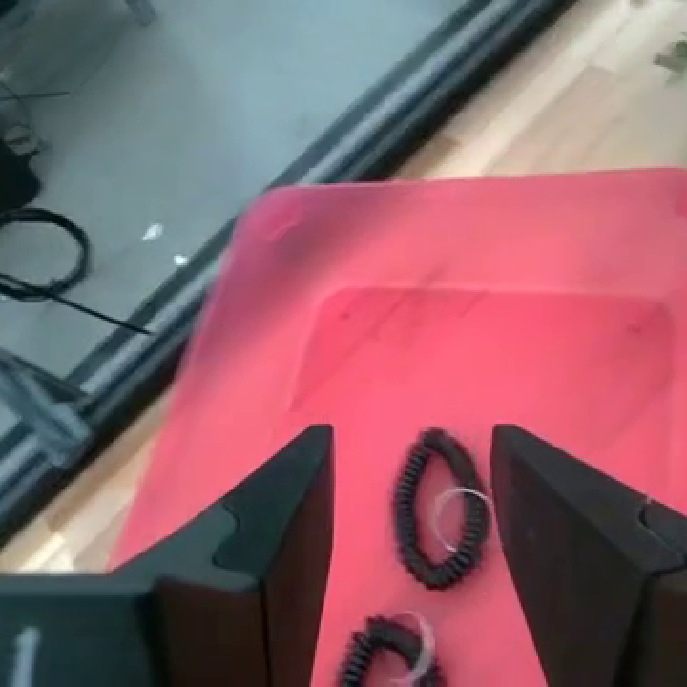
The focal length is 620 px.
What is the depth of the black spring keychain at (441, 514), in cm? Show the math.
Actual span: about 6.2 cm
Endpoints: (441, 430), (441, 588)
Apparent span = 588 - 430 = 158 px
Depth = focal length * actual span / apparent span = 620 * 6.2 / 158 = 24.3 cm
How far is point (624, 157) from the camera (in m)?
0.30
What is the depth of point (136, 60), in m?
2.16
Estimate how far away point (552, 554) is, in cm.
7.9
